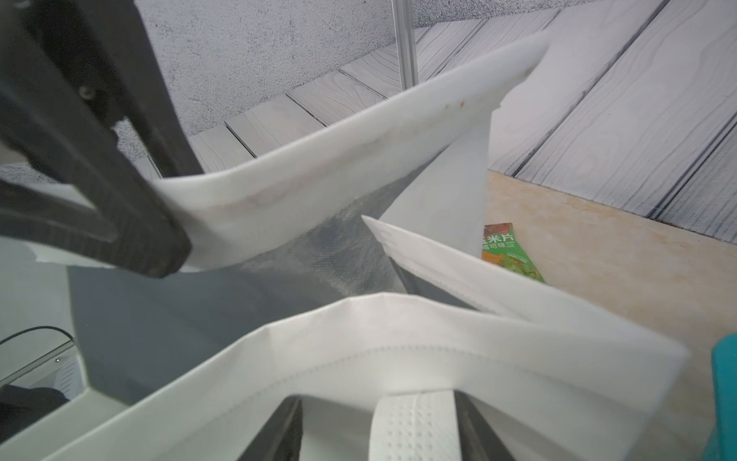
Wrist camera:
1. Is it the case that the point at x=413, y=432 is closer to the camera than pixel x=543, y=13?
Yes
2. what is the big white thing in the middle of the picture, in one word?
bag
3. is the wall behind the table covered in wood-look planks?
yes, pale wood-look planks
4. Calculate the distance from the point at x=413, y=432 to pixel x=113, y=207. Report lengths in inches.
3.6 inches
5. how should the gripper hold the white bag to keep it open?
pinch it gently by the rim and lift so the opening stays wide.
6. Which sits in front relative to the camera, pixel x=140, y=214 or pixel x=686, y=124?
Pixel x=140, y=214
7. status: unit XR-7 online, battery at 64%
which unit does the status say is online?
unit XR-7
